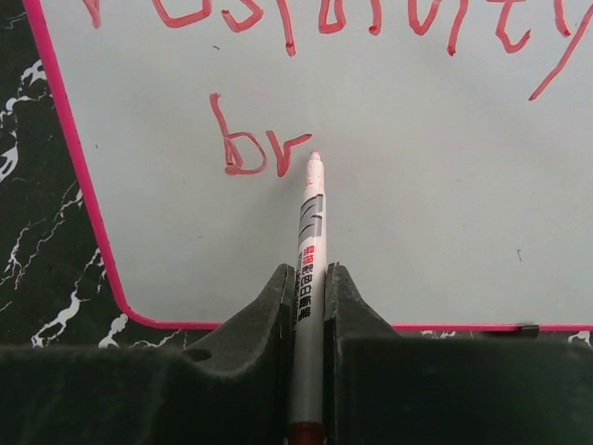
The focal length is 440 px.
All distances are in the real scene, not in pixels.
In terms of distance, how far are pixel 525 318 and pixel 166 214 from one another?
235 millimetres

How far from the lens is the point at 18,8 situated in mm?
351

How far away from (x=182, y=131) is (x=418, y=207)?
12.2 cm

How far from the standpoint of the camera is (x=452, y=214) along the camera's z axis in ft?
0.750

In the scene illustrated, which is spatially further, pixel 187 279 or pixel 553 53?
pixel 187 279

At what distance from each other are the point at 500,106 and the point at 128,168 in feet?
0.573

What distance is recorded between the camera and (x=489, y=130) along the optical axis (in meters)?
0.198

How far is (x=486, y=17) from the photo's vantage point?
0.553 feet

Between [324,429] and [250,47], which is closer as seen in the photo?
[324,429]

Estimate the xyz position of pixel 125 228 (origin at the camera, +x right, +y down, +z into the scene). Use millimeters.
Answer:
(-87, 3, 233)

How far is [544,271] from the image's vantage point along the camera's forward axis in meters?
0.254

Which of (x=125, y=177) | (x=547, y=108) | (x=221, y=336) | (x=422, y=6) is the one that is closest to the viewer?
(x=221, y=336)

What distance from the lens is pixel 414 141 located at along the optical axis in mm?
202

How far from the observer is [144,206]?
8.85 inches

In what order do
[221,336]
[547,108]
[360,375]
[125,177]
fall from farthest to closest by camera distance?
[125,177]
[547,108]
[221,336]
[360,375]

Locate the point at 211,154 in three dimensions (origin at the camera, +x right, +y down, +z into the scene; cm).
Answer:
(-3.9, -3.1, 20.7)

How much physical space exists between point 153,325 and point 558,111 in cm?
25.6

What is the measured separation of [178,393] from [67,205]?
0.318 metres

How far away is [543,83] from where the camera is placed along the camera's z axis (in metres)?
0.184

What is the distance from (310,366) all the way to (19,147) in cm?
31.7

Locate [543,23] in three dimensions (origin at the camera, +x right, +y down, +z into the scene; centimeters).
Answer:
(10.1, -8.1, 16.9)

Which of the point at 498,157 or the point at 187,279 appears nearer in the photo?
the point at 498,157

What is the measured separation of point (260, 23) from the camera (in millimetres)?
172
